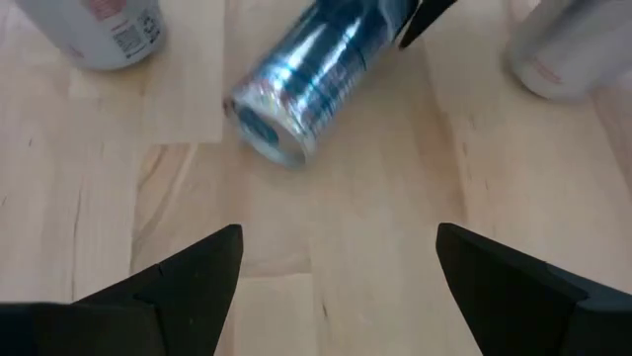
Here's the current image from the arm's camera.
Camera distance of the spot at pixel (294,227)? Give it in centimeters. Around 17.4 cm.
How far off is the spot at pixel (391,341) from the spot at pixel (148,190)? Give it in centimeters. My estimate is 14.9 cm.
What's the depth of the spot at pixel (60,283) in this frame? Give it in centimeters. 15.5 cm.
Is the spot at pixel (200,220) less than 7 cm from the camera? no
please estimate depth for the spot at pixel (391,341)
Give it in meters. The camera is 0.159 m from the spot at pixel (391,341).
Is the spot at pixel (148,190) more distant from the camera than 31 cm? no
